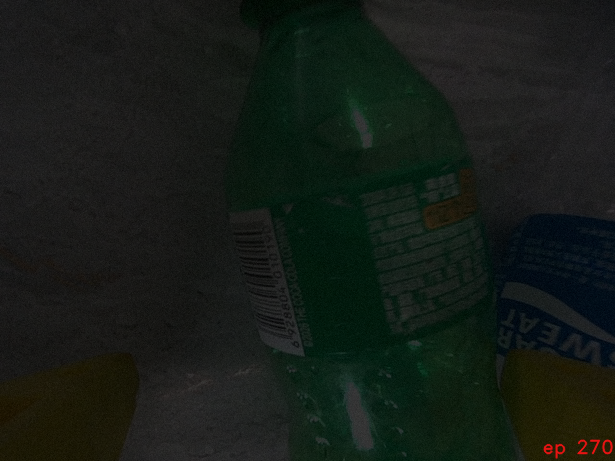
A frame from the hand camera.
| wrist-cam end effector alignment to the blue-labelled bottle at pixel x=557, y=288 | 2.6 inches right, 0.5 inches up |
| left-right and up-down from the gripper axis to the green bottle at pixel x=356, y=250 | 0.3 inches right, 1.4 inches up |
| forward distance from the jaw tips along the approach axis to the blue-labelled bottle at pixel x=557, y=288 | 0.8 inches |
